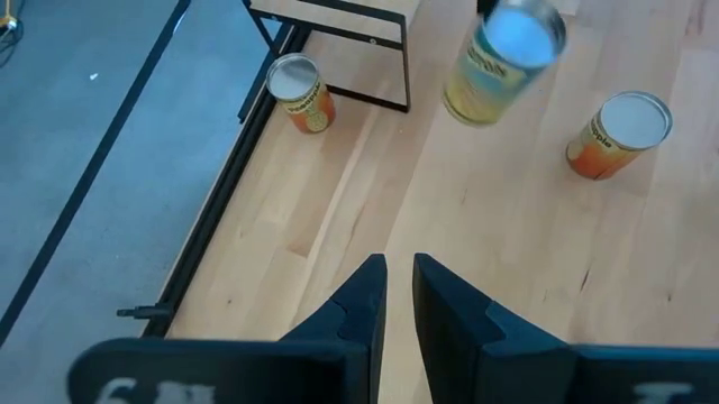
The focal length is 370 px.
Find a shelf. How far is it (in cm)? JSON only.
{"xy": [338, 24], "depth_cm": 40.9}
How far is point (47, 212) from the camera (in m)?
1.59
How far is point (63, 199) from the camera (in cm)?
159.6
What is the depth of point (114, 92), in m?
1.72
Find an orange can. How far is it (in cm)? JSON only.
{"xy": [618, 135], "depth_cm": 37.6}
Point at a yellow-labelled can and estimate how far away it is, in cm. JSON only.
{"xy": [500, 61], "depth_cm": 27.2}
